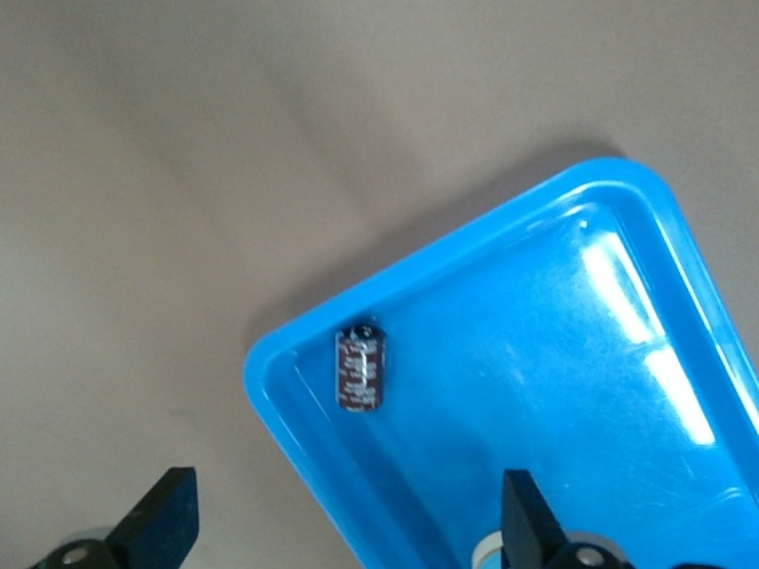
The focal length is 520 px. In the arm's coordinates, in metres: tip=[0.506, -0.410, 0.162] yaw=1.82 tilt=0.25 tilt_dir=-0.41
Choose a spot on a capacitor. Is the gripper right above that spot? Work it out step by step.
Capacitor: pixel (358, 363)
Spot straight below the gripper: (405, 327)
Offset right in the image: about -0.024 m
Offset up in the image: about -0.013 m
Image right, in the arm's axes = (cos(yaw), sin(yaw)) = (cos(1.82), sin(1.82)) = (-0.247, 0.969)
Image up, in the arm's axes = (-sin(yaw), cos(yaw)) = (-0.969, -0.247)
Move = offset right * image right + offset up * image up = -0.024 * (-0.247, 0.969) + (-0.013) * (-0.969, -0.247) = (0.019, -0.020) m
New position = tip + move = (0.506, -0.410) + (0.019, -0.020) = (0.525, -0.430) m
Length of the move = sqrt(0.019^2 + (-0.020)^2) = 0.028 m
Lined up (within 0.02 m)? 0.028 >= 0.02, so no
